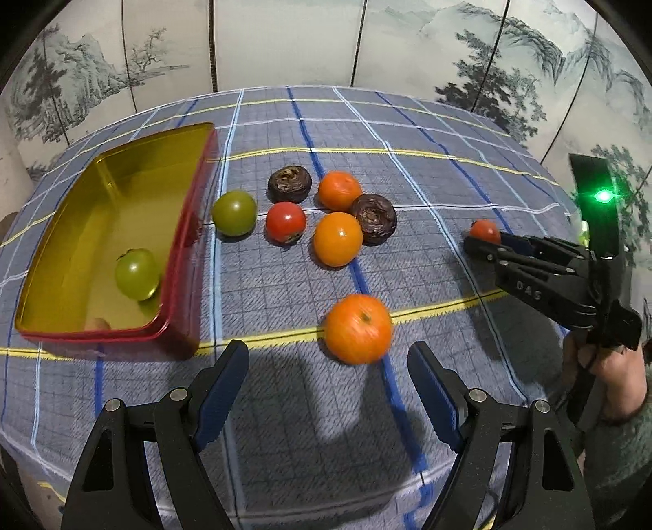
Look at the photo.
At what distance from the camera does the gold-lined tin at (186, 228) appear? Reply in plain English.
The gold-lined tin at (186, 228) lies at roughly 13.7 cm from the camera.

how much deeper in the frame is the surface at (366, 72) than the surface at (220, 145)
Reply in plain English.
Along the viewing axis, the surface at (366, 72) lies beyond the surface at (220, 145) by 40.3 cm.

Farther one, the surface at (168, 279) or the surface at (366, 210)? Reply in plain English.
In this photo, of the surface at (168, 279) and the surface at (366, 210), the more distant one is the surface at (366, 210).

how far is the gold-lined tin at (186, 228) from the orange at (357, 328) in real life
Reply in plain English.
The distance separating the orange at (357, 328) and the gold-lined tin at (186, 228) is roughly 12.0 cm.

Work out how far the surface at (201, 82) is from the surface at (168, 279). Reply in plain English.
From the surface at (201, 82) to the surface at (168, 279) it is 92.9 cm.

Give me the direct distance from the surface at (366, 72) to the surface at (220, 145). Reply in plain English.
Taking depth into account, the surface at (366, 72) and the surface at (220, 145) are 75.0 cm apart.

Tell me how far into the scene the surface at (329, 451) sits, measured from the camera. Reply in plain English.
Looking through the camera, the surface at (329, 451) is about 11.4 cm away.

